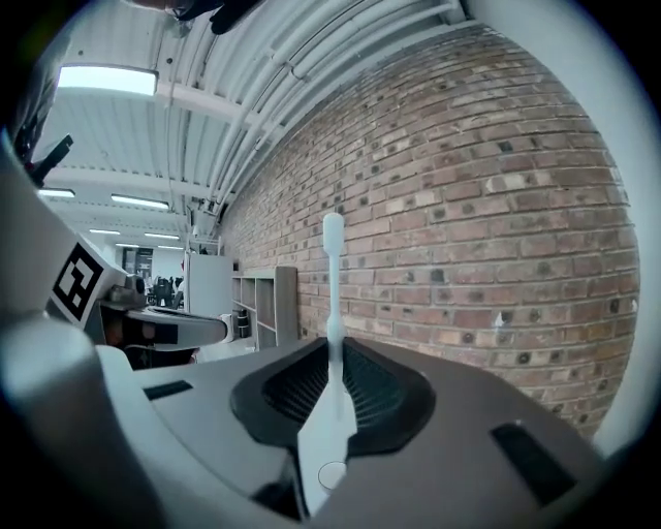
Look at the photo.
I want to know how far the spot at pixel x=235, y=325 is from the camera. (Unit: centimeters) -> Roughly 118.2cm
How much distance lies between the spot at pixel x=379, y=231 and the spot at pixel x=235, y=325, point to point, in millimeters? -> Roughly 1373mm
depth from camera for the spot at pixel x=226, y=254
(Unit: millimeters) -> Roughly 2259mm
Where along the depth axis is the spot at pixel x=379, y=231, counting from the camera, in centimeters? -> Roughly 52.3cm
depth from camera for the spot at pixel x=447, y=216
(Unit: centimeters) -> Roughly 37.6cm
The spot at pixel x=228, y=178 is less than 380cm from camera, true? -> Yes
